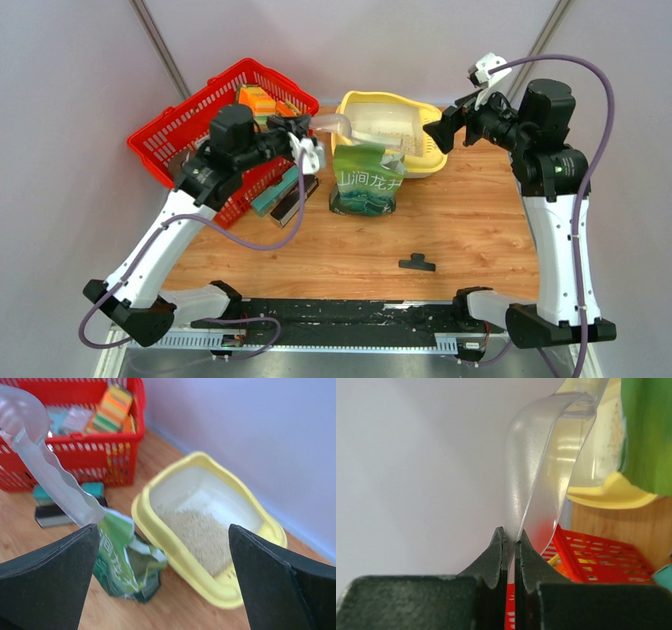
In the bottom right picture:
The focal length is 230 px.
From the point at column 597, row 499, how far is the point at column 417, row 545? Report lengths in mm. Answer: roughly 434 millimeters
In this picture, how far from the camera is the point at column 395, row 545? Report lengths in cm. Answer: Estimated at 55.4 centimeters.
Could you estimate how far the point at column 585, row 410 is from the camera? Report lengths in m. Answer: 0.148 meters from the camera.
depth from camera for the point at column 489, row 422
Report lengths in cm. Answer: Close to 62.6 centimeters.
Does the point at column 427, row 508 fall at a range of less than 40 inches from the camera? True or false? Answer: true
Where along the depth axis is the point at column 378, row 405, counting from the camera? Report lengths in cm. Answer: The camera is 52.7 centimeters from the point at column 378, row 405.
